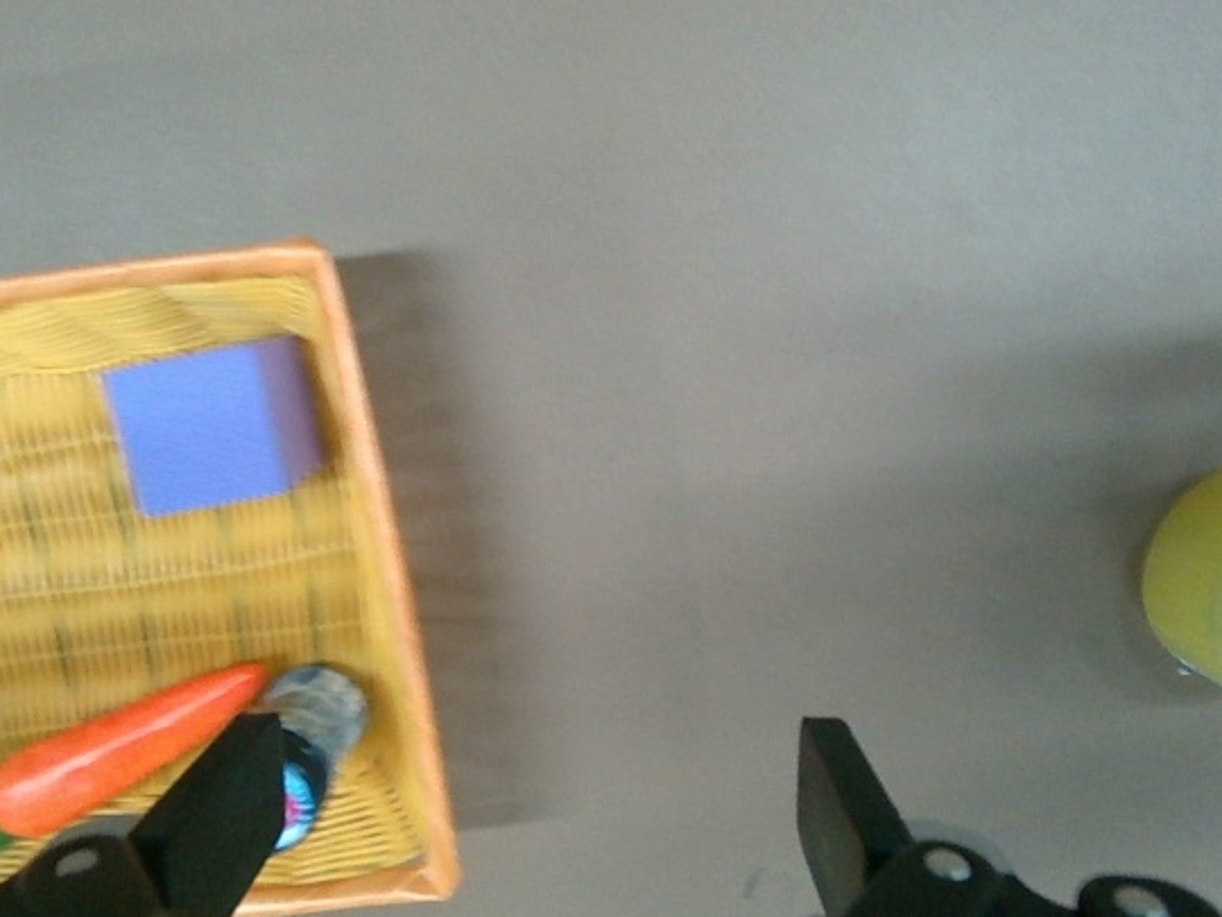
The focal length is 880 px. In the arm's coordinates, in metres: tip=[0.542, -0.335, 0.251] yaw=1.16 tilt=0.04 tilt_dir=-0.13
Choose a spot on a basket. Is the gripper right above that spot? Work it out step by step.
Basket: pixel (28, 607)
Where the gripper would land: (567, 498)
Error right in the image ≈ -0.263 m
Error up in the image ≈ -0.049 m
Image right, in the arm's axes = (cos(yaw), sin(yaw)) = (cos(1.16), sin(1.16)) = (0.399, 0.917)
Image up, in the arm's axes = (-sin(yaw), cos(yaw)) = (-0.917, 0.399)
Move = error right · image right + error up · image up = -0.263 · (0.399, 0.917) + (-0.049) · (-0.917, 0.399) = (-0.060, -0.261) m
Target = tip + move = (0.542, -0.335) + (-0.060, -0.261) = (0.482, -0.596) m
Distance to move = √((-0.060)² + (-0.261)²) = 0.268 m
Lined up (within 0.02 m)? 0.268 ≥ 0.02, so no
